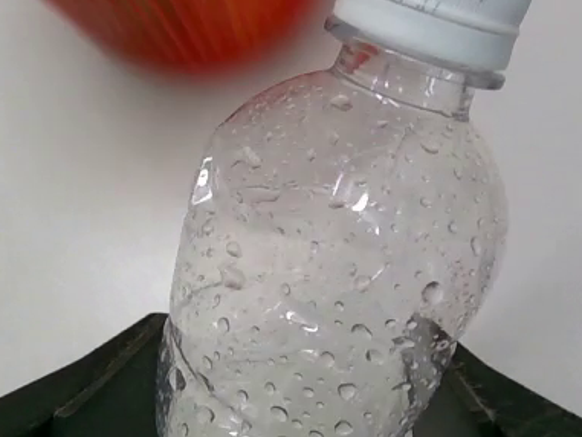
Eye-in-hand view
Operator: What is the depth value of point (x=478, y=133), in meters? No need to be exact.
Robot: about 0.36 m
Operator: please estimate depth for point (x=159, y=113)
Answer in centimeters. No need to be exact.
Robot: about 38 cm
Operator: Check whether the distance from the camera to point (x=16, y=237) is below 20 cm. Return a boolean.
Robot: false
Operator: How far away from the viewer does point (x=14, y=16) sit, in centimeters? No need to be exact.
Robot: about 40 cm
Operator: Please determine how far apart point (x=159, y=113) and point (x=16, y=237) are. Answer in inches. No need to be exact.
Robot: about 5 in
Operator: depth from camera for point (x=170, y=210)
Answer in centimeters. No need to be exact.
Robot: about 37 cm
